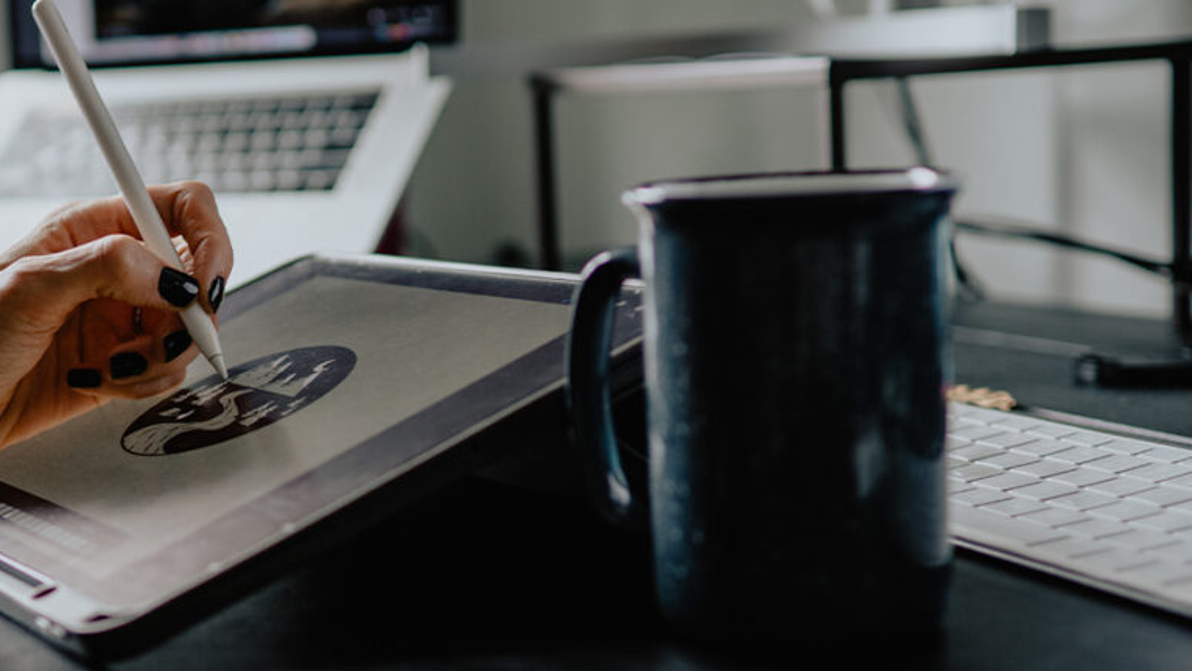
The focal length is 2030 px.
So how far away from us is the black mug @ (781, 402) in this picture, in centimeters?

Roughly 53.4 cm.

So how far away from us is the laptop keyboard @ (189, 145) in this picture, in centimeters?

Roughly 129.3 cm.

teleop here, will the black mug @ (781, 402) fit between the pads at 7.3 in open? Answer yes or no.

yes

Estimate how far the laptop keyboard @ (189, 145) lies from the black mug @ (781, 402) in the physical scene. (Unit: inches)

roughly 31.9 in

